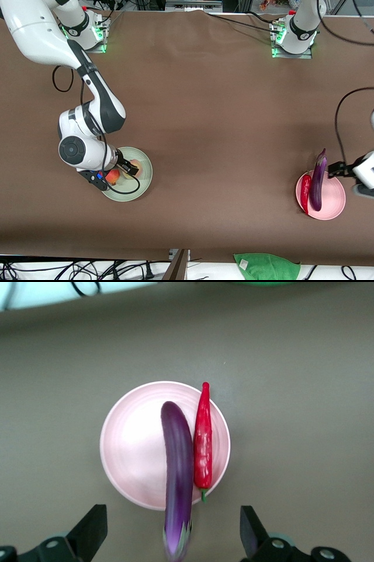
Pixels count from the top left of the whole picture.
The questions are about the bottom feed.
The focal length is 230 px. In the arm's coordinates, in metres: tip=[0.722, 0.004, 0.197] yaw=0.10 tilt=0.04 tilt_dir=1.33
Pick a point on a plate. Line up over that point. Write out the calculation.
Plate: pixel (131, 451)
Spot straight below the gripper: (180, 466)
Error right in the image ≈ -0.079 m
Error up in the image ≈ 0.011 m
Image right, in the arm's axes = (cos(yaw), sin(yaw)) = (cos(0.10), sin(0.10)) = (0.995, 0.100)
Image up, in the arm's axes = (-sin(yaw), cos(yaw)) = (-0.100, 0.995)
Move = error right * image right + error up * image up = -0.079 * (0.995, 0.100) + 0.011 * (-0.100, 0.995) = (-0.080, 0.003) m
Target = tip + move = (0.722, 0.004) + (-0.080, 0.003) = (0.642, 0.007) m
Length of the move = sqrt((-0.080)^2 + 0.003^2) = 0.080 m
Lined up to begin with (within 0.02 m)? 0.080 >= 0.02, so no
